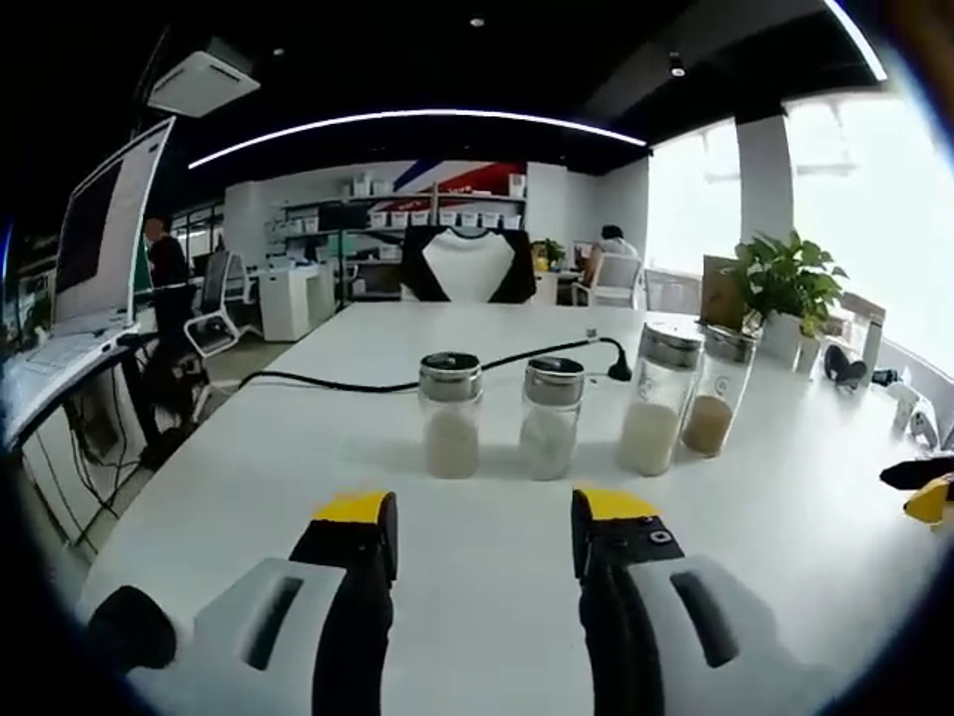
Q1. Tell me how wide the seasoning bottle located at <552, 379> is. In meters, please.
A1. 0.039 m.

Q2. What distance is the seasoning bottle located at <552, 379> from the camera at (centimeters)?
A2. 21.3 cm.

